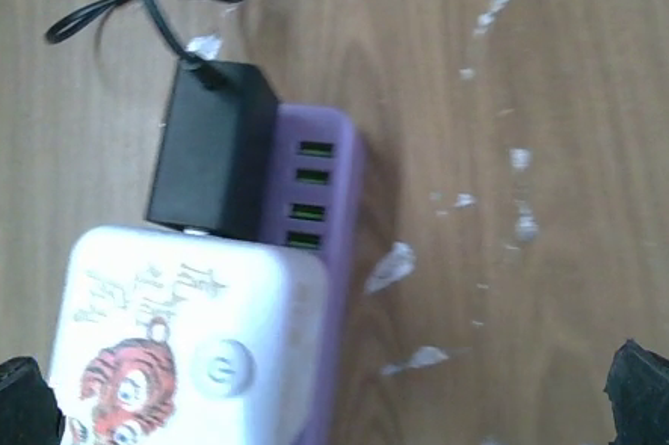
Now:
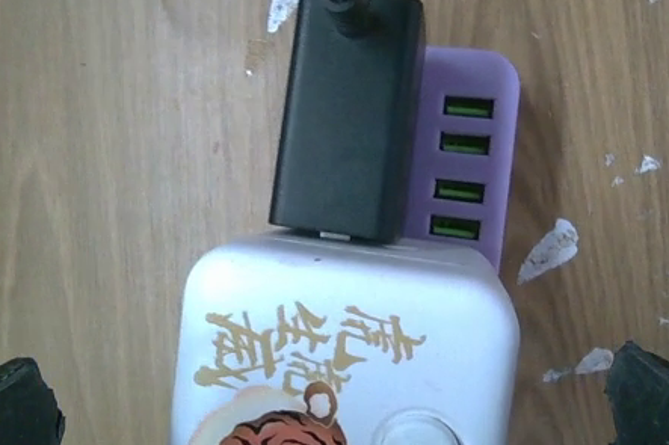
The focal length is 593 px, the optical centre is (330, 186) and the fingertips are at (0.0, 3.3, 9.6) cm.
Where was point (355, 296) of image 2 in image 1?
[187, 257]
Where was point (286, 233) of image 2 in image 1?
[156, 226]
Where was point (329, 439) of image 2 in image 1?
[163, 357]
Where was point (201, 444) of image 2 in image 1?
[74, 366]
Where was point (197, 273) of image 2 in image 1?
[81, 243]
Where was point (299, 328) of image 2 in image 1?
[148, 279]
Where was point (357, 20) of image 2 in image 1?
[207, 77]
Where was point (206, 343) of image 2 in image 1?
[83, 292]
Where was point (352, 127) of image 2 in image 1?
[206, 152]
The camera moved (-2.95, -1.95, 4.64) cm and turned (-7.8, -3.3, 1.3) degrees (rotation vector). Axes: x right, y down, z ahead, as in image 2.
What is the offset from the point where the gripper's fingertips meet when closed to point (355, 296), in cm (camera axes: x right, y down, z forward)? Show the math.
Match in image 1: (187, 257)
Lens distortion: small
Without the rotation = (187, 257) rotated by (7.8, 3.3, -1.3) degrees = (224, 178)
Parallax in x = 224 − 355 = -131 px
Pixels from centre = 224 − 330 = -106 px
Depth = (focal length × move right − pixels from centre × move ahead) ÷ parallax = (593 × (-2.95) − (-106) × 4.64) ÷ (-131) = (-1749.35 − (-491.84)) ÷ (-131) = -1257.51 ÷ (-131) = 9.6 cm
Right of the camera = (x − centre x) × depth ÷ focal length = (355 − 330) × 9.6 ÷ 593 = 0.4 cm
Down from the camera = (y − centre y) × depth ÷ focal length = (296 − 186) × 9.6 ÷ 593 = 1.8 cm
From the fingertips = (right, down, depth) − fingertips = (0.4, 1.8, 9.6) − (0.0, 3.3, 9.6) = (0.4, -1.5, 0.0) cm
If I closed now, would that point be between the fingertips? maybe
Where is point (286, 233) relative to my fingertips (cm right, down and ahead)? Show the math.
Match in image 1: (156, 226)
Lens distortion: small
Without the rotation = (156, 226) rotated by (7.8, 3.3, -1.3) degrees = (193, 149)
Parallax in x = 193 − 286 = -93 px
Pixels from centre = 193 − 330 = -137 px
Depth = (focal length × move right − pixels from centre × move ahead) ÷ parallax = (593 × (-2.95) − (-137) × 4.64) ÷ (-93) = (-1749.35 − (-635.68)) ÷ (-93) = -1113.67 ÷ (-93) = 12.0 cm
Right of the camera = (x − centre x) × depth ÷ focal length = (286 − 330) × 12.0 ÷ 593 = -0.9 cm
Down from the camera = (y − centre y) × depth ÷ focal length = (233 − 186) × 12.0 ÷ 593 = 1.0 cm
From the fingertips = (right, down, depth) − fingertips = (-0.9, 1.0, 12.0) − (0.0, 3.3, 9.6) = (-0.9, -2.3, 2.4) cm
If I closed now, would that point be between the fingertips? no
